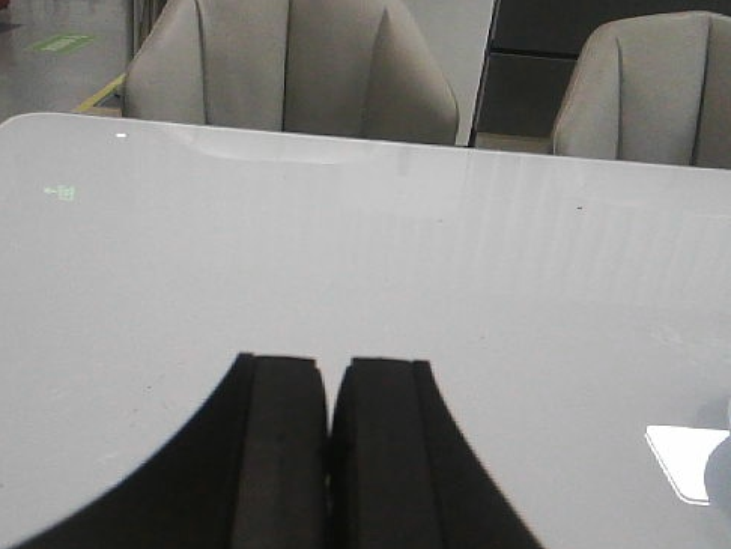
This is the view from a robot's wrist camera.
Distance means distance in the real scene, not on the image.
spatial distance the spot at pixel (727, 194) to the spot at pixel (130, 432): 71 centimetres
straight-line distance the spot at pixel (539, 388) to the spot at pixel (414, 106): 70 centimetres
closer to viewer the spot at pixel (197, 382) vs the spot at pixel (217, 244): the spot at pixel (197, 382)
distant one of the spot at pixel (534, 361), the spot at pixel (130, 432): the spot at pixel (534, 361)
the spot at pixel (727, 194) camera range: 83 centimetres
